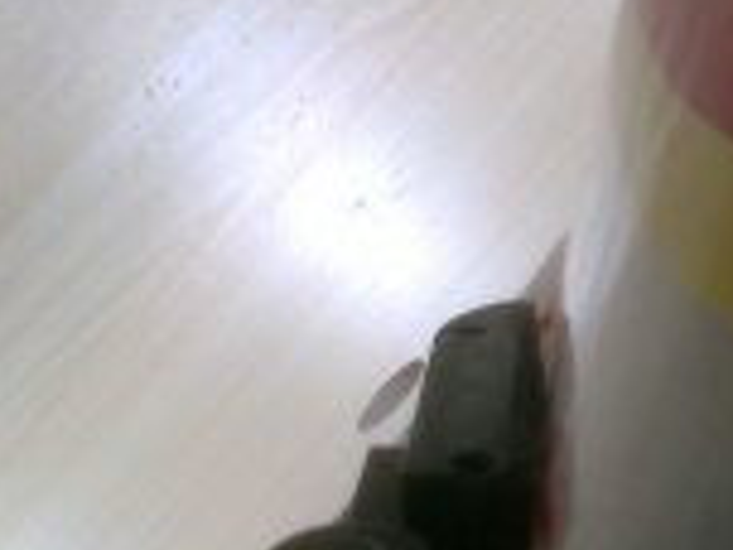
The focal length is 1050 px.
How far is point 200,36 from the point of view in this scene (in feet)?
0.867

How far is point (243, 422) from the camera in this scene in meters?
0.420

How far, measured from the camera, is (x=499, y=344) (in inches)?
4.19

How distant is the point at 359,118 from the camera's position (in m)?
0.352

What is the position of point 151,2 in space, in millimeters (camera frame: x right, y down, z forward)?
(-46, -60, 244)

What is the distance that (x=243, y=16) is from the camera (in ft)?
0.890

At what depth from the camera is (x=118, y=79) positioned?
9.99 inches

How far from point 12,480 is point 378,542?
0.301 metres

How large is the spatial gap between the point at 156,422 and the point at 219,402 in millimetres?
26

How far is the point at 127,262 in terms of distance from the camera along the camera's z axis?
1.027ft

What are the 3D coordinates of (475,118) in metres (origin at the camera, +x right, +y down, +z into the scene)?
(0.044, -0.062, 0.418)

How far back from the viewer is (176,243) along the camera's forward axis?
325 mm

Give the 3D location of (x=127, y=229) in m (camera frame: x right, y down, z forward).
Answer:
(-0.063, -0.012, 0.301)

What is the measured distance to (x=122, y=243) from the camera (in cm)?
30.5
